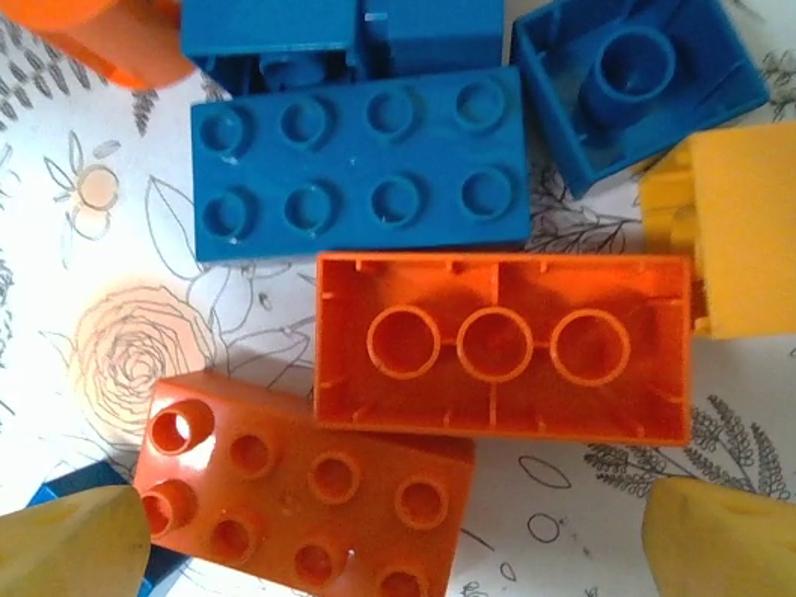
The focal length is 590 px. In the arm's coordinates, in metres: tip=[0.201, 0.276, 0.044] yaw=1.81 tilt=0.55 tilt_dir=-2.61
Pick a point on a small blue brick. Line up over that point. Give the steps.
Small blue brick: at (633, 64)
Going straight down, the gripper lands at: (406, 492)
Error right in the picture ~ 0.043 m
Error up in the picture ~ 0.076 m
Picture right, in the arm's axes = (cos(yaw), sin(yaw)) = (cos(1.81), sin(1.81)) = (-0.237, 0.972)
Picture up, in the arm's axes = (-sin(yaw), cos(yaw)) = (-0.972, -0.237)
Move = error right * picture right + error up * picture up = 0.043 * (-0.237, 0.972) + 0.076 * (-0.972, -0.237) = (-0.084, 0.024) m
Goal = tip + move = (0.201, 0.276) + (-0.084, 0.024) = (0.117, 0.300) m
Length of the move = sqrt((-0.084)**2 + 0.024**2) = 0.087 m
Lined up to begin with (within 0.02 m)? 0.087 >= 0.02, so no
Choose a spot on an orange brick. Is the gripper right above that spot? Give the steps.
Orange brick: at (339, 516)
Going straight down, the gripper lands at: (406, 492)
Error right in the picture ~ -0.012 m
Error up in the picture ~ -0.004 m
Picture right, in the arm's axes = (cos(yaw), sin(yaw)) = (cos(1.81), sin(1.81)) = (-0.237, 0.972)
Picture up, in the arm's axes = (-sin(yaw), cos(yaw)) = (-0.972, -0.237)
Move = error right * picture right + error up * picture up = -0.012 * (-0.237, 0.972) + (-0.004) * (-0.972, -0.237) = (0.007, -0.011) m
Goal = tip + move = (0.201, 0.276) + (0.007, -0.011) = (0.208, 0.265) m
Length of the move = sqrt(0.007**2 + (-0.011)**2) = 0.013 m
Lined up (within 0.02 m)? 0.013 < 0.02, so yes
